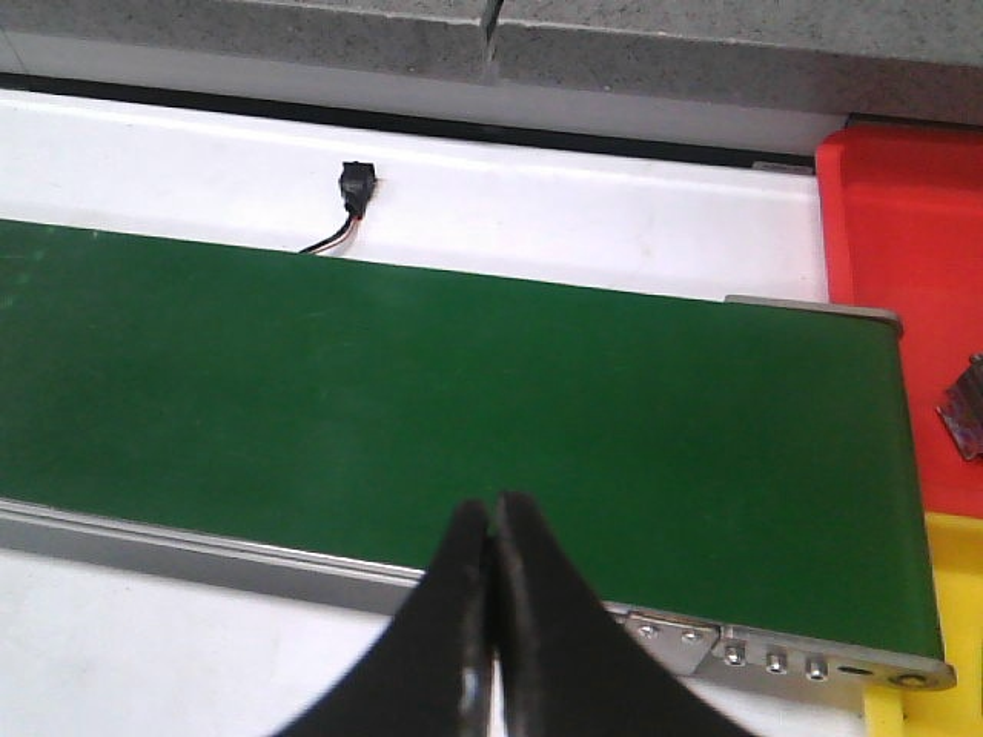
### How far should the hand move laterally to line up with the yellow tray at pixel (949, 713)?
18.8 cm to the right

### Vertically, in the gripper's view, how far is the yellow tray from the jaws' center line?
18.0 cm down

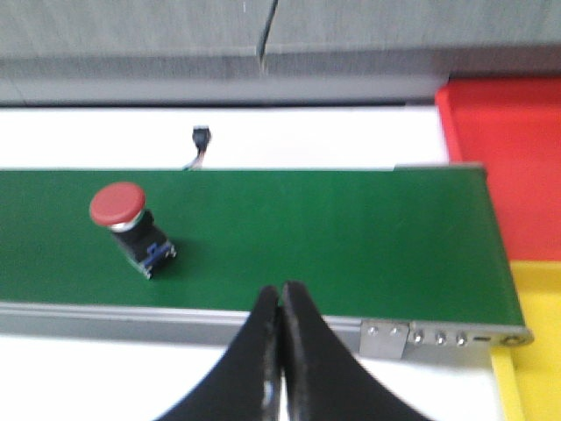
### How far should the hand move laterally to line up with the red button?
11.7 cm to the left

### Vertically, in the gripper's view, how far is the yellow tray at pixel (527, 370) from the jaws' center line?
17.1 cm down

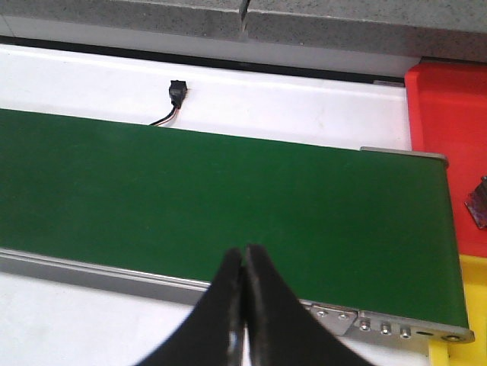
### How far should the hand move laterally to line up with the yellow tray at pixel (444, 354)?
15.2 cm to the right

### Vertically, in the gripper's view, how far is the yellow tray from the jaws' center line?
16.0 cm down

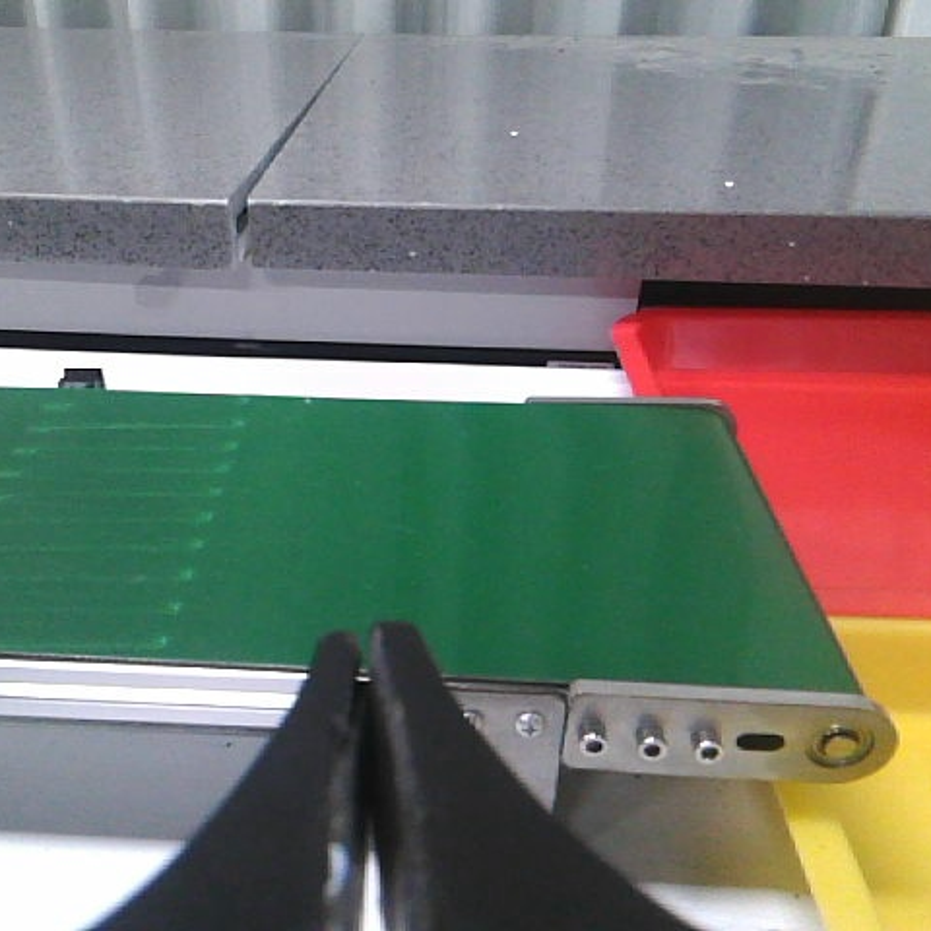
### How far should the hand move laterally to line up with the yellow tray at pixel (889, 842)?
15.2 cm to the right

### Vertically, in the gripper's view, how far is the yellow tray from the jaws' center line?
13.8 cm down

